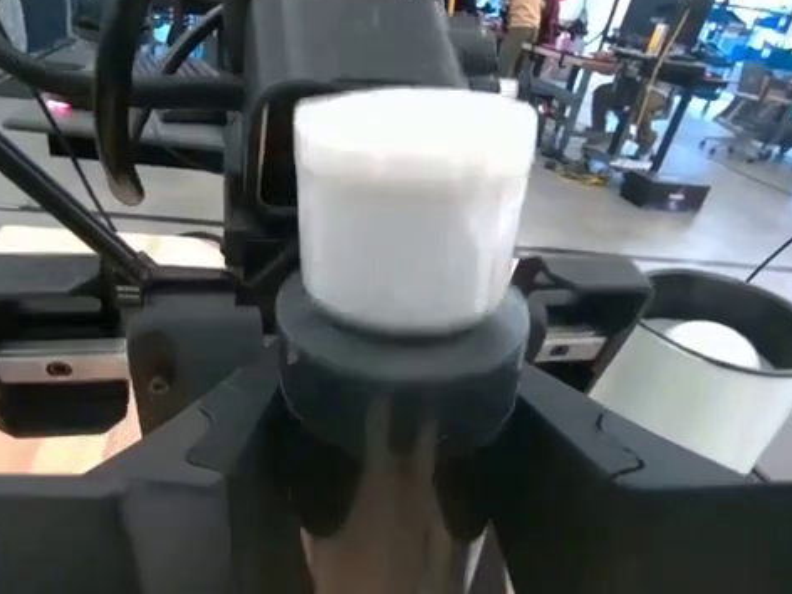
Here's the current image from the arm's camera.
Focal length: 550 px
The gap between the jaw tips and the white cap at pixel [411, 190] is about 55mm.
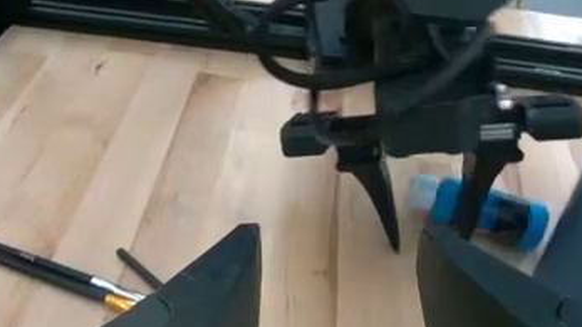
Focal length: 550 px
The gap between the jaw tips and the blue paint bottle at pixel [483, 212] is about 292mm.
